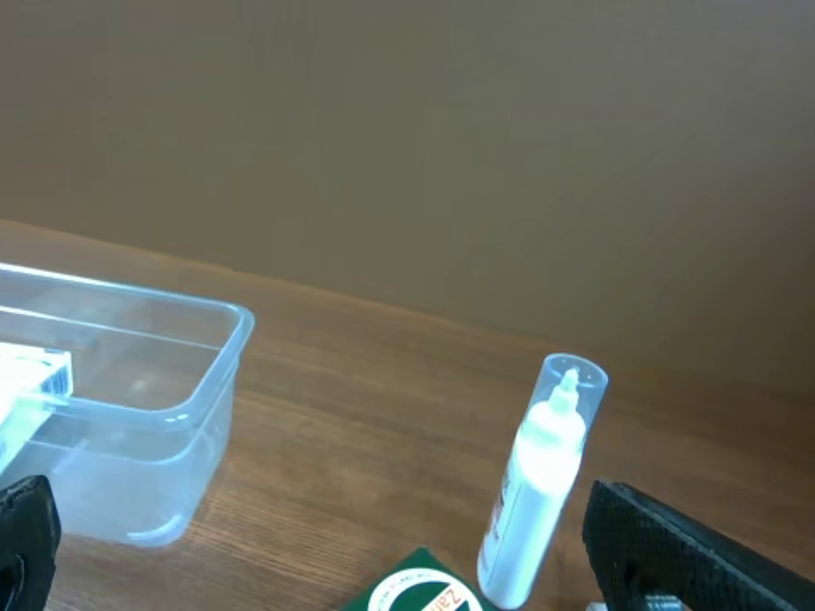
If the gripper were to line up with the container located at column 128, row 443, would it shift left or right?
left

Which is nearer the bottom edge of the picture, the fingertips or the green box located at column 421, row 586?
the green box located at column 421, row 586

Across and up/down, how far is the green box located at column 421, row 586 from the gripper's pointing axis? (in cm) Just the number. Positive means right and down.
(+4.2, +16.8)

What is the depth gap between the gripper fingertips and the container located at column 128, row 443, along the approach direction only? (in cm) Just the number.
14.1

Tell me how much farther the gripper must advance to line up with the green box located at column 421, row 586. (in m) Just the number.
0.117

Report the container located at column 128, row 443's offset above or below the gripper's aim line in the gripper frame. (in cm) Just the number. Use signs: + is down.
+10.1

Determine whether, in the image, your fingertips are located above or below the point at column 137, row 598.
above

